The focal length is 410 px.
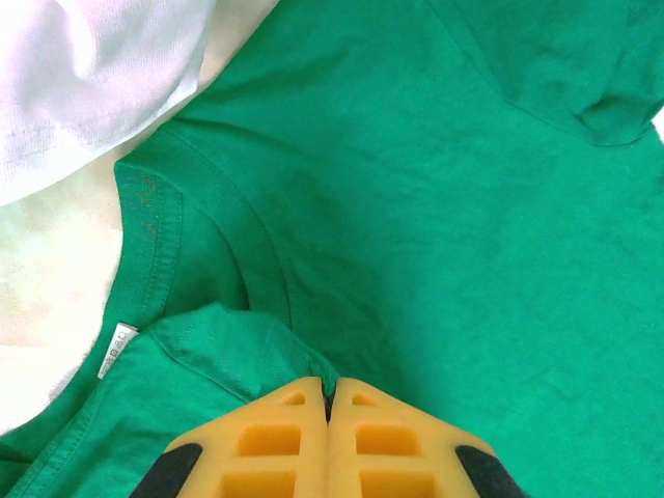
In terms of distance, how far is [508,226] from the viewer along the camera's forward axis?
0.228 meters

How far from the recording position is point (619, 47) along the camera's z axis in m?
0.217

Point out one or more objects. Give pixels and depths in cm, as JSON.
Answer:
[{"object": "collar", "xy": [156, 223], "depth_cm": 19.0}]

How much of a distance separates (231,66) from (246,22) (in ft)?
0.072

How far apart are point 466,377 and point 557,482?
0.107 metres

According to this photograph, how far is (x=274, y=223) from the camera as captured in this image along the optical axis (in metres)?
0.201

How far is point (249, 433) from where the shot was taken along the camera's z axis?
7.1 centimetres

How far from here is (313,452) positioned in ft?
0.205

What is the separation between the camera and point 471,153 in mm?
217

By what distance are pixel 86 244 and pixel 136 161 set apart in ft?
0.155

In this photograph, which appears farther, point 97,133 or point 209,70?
point 209,70

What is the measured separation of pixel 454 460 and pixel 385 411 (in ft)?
0.057

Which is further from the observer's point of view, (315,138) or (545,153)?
(545,153)

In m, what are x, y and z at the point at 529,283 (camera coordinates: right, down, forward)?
(0.119, 0.018, 0.236)

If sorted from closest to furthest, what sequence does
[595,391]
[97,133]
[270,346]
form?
[97,133] < [270,346] < [595,391]

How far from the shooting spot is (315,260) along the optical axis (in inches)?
8.25

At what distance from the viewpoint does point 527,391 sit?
0.811 feet

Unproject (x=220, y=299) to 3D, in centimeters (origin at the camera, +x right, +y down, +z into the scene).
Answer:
(-5.2, 2.3, 20.2)
